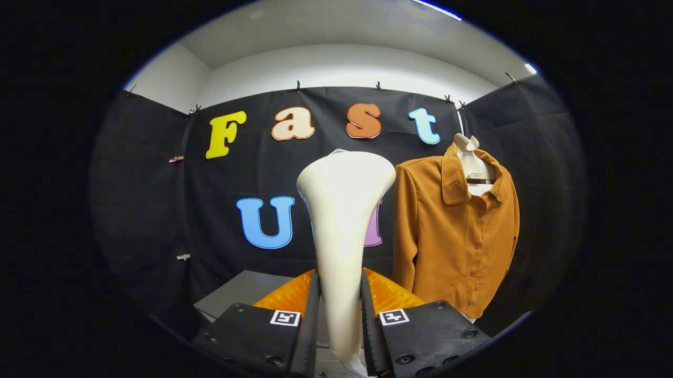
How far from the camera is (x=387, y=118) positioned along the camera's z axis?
0.890 m

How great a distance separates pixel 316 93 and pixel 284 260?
1122 mm

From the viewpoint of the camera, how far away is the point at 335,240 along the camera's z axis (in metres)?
0.124

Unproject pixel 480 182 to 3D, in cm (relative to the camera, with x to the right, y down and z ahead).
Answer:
(35.7, -3.8, 33.1)

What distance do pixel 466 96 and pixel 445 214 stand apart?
1559mm

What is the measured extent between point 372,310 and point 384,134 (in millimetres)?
969

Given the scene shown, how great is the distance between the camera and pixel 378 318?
0.203ft

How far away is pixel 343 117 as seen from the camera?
34.48 inches

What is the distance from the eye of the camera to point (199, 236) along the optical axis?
0.797m

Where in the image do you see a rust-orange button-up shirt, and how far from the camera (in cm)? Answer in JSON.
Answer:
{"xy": [462, 231], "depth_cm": 32.0}

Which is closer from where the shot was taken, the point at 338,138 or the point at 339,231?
the point at 339,231

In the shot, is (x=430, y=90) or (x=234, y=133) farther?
(x=430, y=90)

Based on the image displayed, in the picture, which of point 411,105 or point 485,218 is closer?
point 485,218

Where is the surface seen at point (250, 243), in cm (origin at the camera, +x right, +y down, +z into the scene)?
(-50.6, 30.4, 83.9)

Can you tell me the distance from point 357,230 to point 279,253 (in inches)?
33.86

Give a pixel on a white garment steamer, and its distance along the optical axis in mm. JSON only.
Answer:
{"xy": [340, 231], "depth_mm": 125}

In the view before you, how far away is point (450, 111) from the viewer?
0.944 m

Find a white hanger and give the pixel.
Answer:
(469, 152)

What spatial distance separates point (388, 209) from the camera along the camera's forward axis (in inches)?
32.49

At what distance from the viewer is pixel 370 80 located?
0.909 m
